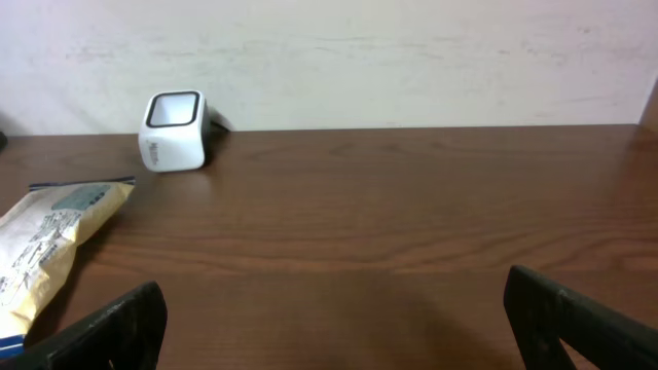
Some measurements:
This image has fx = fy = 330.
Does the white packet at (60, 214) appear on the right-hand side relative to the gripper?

Nope

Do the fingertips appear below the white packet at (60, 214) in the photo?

Yep.

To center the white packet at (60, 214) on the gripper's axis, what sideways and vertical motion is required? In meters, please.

0.275 meters to the left and 0.099 meters down.

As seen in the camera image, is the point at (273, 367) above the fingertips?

Nope.

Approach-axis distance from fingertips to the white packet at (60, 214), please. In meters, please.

0.222 meters.

